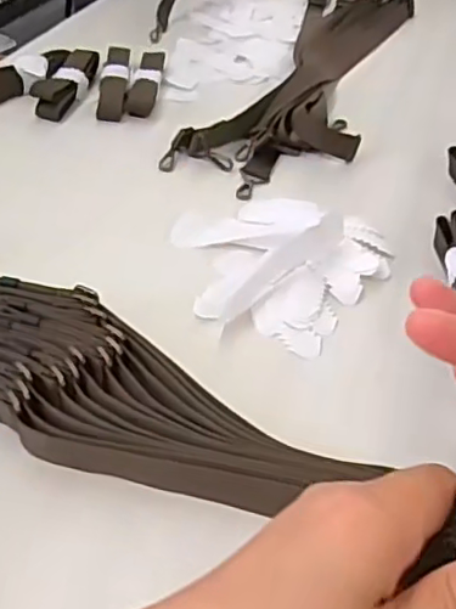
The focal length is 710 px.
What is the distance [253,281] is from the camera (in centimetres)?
77.6

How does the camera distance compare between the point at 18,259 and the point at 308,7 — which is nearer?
the point at 18,259

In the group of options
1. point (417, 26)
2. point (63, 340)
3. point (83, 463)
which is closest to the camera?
point (83, 463)

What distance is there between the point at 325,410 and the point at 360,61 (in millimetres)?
805

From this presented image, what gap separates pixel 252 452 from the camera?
0.57 metres

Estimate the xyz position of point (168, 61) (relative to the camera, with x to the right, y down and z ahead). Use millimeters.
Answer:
(-102, -415, 1201)

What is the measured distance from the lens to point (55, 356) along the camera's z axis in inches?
24.63

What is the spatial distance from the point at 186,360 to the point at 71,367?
0.383 ft

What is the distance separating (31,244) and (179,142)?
0.28 metres

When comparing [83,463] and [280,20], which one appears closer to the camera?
[83,463]

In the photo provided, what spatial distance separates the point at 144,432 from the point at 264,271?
0.889 feet

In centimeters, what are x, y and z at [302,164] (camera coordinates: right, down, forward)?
(10.2, -19.3, 98.2)

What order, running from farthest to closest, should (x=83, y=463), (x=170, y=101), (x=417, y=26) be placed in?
(x=417, y=26) > (x=170, y=101) > (x=83, y=463)

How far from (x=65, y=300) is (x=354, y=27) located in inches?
35.80

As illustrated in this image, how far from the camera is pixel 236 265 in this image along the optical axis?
80.0 centimetres

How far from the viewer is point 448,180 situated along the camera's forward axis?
100.3 cm

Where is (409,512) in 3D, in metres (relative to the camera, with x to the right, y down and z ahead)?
(0.055, 0.063, 0.221)

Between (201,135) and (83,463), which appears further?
(201,135)

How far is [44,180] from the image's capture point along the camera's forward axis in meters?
0.92

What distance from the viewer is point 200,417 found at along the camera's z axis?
23.44 inches

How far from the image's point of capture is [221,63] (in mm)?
1212

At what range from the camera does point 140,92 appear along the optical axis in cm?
105.5

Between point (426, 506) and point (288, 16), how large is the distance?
131.8cm
